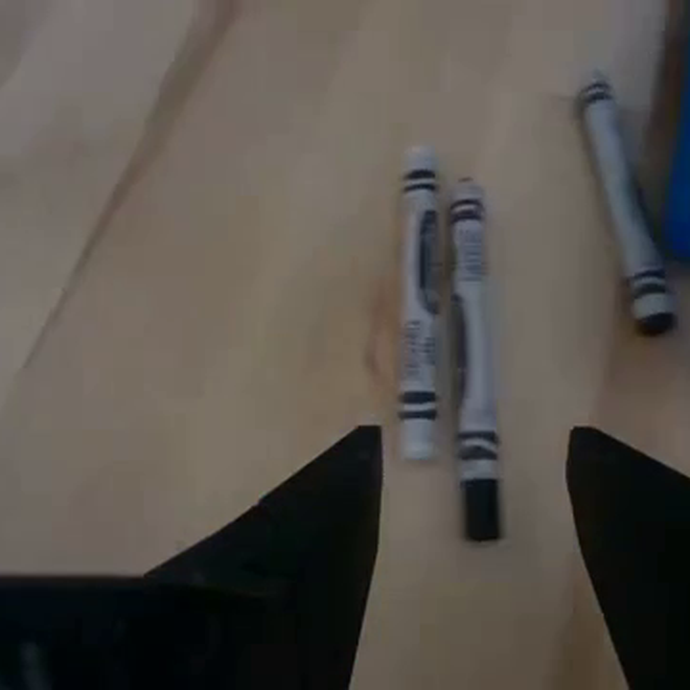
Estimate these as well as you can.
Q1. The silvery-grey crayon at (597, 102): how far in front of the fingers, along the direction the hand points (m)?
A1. About 0.091 m.

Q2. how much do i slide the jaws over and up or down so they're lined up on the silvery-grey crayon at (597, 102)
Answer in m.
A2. 0.038 m to the right / 0.062 m up.

